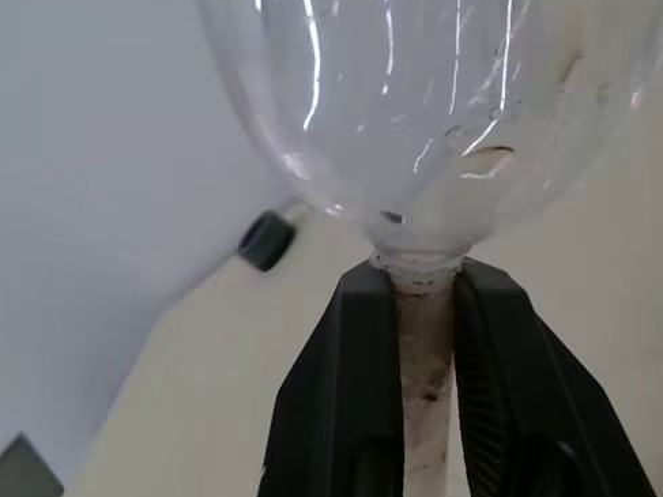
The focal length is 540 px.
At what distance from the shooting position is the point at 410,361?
0.088 m

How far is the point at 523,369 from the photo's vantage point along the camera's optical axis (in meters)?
0.065

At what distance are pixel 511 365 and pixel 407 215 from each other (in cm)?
2.6

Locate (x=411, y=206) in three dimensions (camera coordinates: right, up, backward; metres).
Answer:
(0.012, 0.006, -0.079)

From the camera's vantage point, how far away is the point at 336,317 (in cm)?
7.4

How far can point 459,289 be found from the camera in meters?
0.082

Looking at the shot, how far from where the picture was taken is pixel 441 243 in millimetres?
79

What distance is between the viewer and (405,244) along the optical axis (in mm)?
81

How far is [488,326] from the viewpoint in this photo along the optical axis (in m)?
0.072

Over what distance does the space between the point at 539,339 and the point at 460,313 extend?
0.047 feet

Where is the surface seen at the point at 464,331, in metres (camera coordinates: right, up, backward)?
(0.020, -0.012, -0.080)

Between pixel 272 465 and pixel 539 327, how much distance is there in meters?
0.039

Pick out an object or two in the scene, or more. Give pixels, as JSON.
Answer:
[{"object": "glass", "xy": [439, 74]}]

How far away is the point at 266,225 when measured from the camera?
22.74 inches
